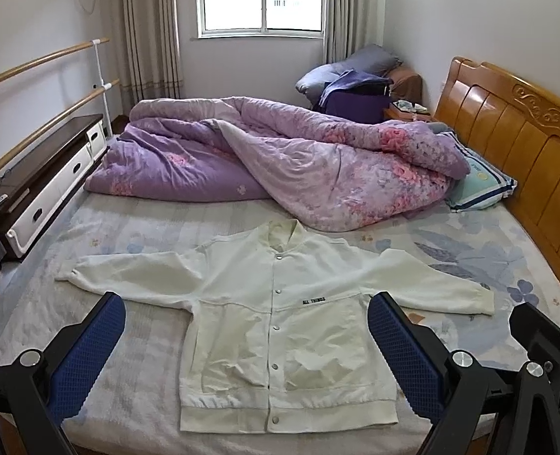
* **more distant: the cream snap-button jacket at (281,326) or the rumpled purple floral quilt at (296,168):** the rumpled purple floral quilt
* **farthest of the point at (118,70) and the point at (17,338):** the point at (118,70)
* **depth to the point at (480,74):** 1.34 meters
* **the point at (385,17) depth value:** 2.63 meters
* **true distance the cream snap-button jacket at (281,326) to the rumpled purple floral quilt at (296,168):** 0.62 meters
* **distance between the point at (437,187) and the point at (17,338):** 1.55 meters
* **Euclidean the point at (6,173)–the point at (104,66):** 1.74 meters
